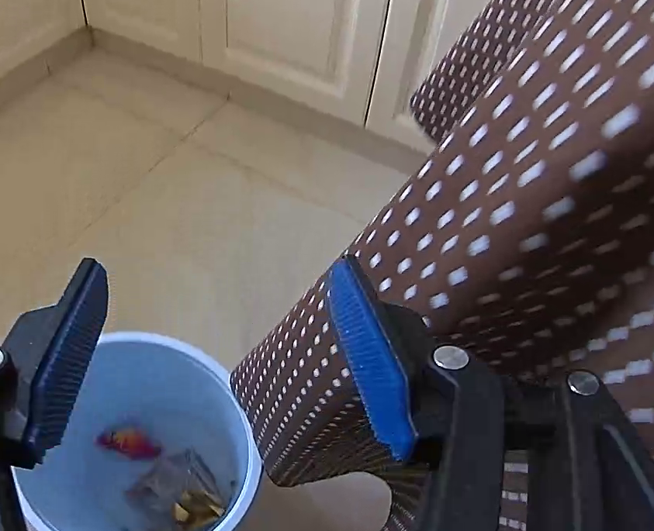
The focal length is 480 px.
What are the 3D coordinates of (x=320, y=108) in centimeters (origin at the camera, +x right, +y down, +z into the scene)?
(-1.0, -31.6, 93.3)

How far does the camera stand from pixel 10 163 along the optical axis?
86.3cm

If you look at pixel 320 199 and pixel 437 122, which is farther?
pixel 320 199

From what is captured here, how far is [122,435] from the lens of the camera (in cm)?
59.6

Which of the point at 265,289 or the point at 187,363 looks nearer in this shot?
the point at 187,363

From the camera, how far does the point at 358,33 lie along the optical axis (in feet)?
2.505

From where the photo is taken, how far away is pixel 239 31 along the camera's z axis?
0.868 meters

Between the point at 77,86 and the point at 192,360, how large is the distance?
94.3 centimetres

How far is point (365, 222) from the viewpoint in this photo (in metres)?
0.924

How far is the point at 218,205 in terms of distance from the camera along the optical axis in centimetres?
89.7

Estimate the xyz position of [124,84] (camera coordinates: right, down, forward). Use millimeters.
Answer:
(-505, -446, 1059)

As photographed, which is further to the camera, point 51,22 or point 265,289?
point 51,22

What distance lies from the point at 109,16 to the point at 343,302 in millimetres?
1199

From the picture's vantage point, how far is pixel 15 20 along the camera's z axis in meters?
0.837

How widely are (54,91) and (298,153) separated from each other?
0.657 m

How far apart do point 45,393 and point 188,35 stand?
3.419 ft

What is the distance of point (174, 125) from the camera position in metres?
1.004

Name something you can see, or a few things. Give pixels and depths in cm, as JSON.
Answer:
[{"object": "pink-red wrapper", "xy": [129, 440], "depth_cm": 60.0}]
